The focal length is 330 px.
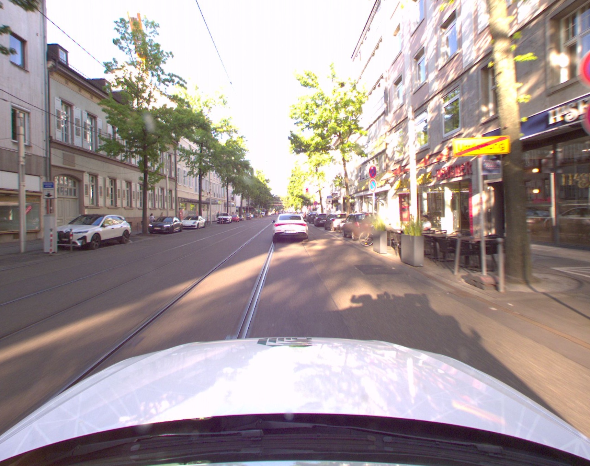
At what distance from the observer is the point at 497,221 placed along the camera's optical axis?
14366 mm

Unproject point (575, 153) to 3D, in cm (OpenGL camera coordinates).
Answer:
(941, 268, -1152)

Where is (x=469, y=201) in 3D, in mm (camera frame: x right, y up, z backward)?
(7924, 1428, -15536)

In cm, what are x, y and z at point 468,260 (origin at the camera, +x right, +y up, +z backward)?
(505, -77, -1006)

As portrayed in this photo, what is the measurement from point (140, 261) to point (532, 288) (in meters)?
10.1

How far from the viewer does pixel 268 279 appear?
7.46 metres

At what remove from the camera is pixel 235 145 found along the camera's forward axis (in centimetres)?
4228

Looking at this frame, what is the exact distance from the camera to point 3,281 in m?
7.47

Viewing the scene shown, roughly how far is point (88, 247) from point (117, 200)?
14.0m

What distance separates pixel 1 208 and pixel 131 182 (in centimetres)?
1242

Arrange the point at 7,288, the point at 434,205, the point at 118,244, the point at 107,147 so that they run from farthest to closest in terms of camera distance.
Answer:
the point at 434,205 → the point at 107,147 → the point at 118,244 → the point at 7,288

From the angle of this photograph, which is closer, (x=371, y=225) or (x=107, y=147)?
(x=371, y=225)

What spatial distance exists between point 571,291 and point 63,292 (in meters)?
9.32

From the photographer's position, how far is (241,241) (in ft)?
58.9

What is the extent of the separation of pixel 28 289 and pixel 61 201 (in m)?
18.1

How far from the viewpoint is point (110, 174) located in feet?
88.3

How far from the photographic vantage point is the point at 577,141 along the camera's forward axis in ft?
35.7

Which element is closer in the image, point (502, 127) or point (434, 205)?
point (502, 127)

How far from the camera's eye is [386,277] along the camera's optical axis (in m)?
7.91

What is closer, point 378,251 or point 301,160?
point 378,251

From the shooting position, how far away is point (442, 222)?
60.6ft

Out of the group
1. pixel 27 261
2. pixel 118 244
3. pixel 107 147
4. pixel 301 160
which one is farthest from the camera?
pixel 301 160

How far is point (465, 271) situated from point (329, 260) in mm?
3795
